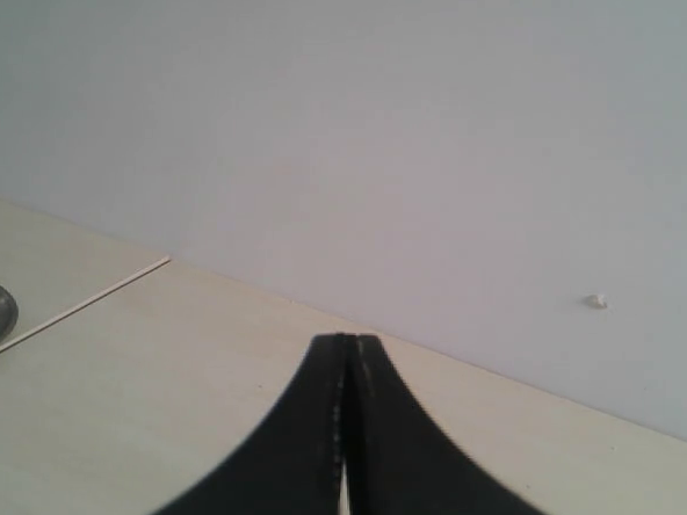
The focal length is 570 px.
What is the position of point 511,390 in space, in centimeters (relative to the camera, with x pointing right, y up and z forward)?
(18.4, -14.5, 63.9)

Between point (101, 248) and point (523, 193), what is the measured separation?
0.496m

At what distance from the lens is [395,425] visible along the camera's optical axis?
83 mm

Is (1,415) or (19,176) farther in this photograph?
(19,176)

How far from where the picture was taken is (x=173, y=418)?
0.459m

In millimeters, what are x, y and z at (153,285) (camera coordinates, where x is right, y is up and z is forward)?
(-214, -32, 649)

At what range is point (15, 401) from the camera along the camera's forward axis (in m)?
0.430

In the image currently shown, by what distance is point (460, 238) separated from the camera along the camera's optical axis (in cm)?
61.4

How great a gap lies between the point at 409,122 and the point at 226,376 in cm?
30.5

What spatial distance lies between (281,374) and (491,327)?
9.66 inches

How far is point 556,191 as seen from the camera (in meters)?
0.569

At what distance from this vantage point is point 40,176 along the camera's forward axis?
72.5 cm

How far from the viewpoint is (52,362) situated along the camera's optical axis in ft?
1.584

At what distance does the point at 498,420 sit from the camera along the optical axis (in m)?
0.578

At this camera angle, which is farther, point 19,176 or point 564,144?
point 19,176

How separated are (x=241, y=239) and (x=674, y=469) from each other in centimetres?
51.2

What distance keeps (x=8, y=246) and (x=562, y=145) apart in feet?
1.974

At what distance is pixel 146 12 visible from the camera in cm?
60.4

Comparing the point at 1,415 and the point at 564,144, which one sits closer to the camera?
the point at 1,415

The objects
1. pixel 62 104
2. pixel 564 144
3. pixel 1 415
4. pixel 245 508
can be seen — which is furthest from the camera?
pixel 62 104

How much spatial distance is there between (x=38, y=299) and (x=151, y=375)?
6.17 inches

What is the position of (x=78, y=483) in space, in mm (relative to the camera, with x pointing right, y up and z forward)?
(-170, -144, 380)

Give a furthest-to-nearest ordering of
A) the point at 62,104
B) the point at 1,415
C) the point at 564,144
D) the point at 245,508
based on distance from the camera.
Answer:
the point at 62,104 > the point at 564,144 > the point at 1,415 > the point at 245,508
